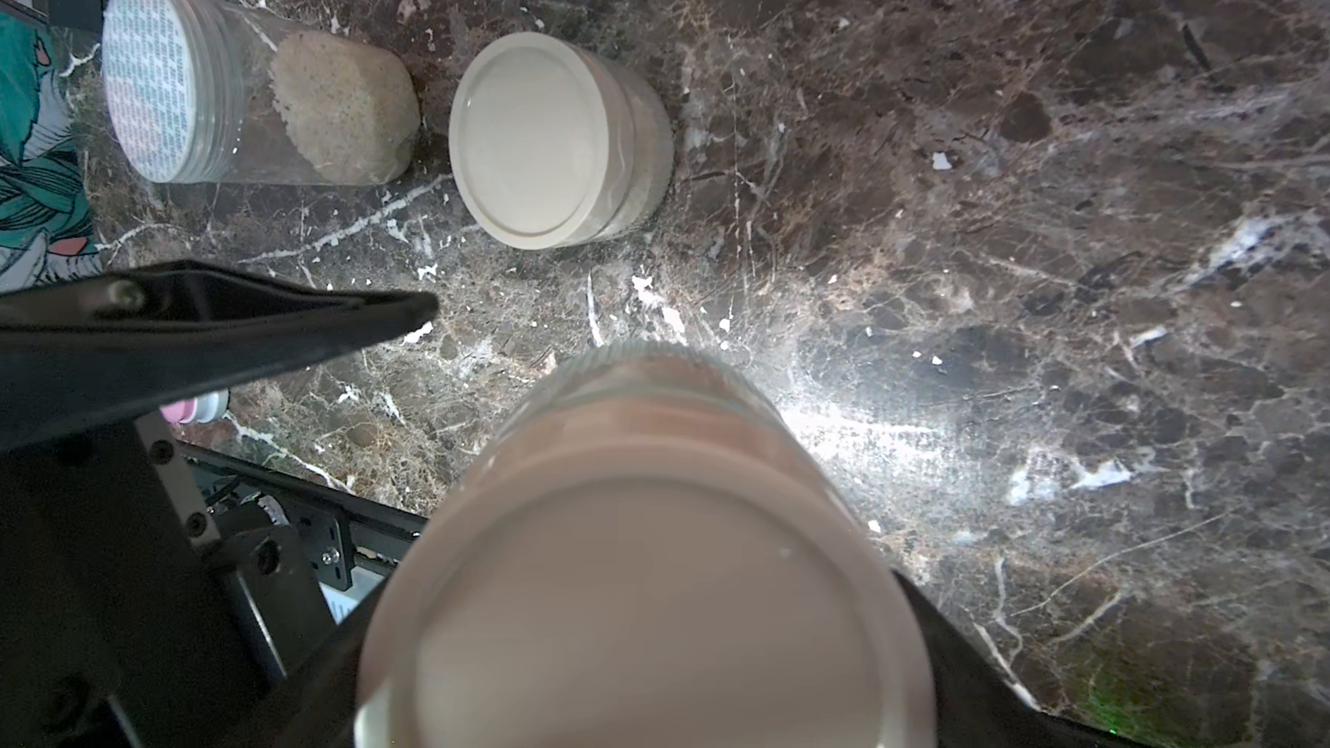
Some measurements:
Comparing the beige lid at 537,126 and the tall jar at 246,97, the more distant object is the tall jar.
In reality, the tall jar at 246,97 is 81 millimeters wide.
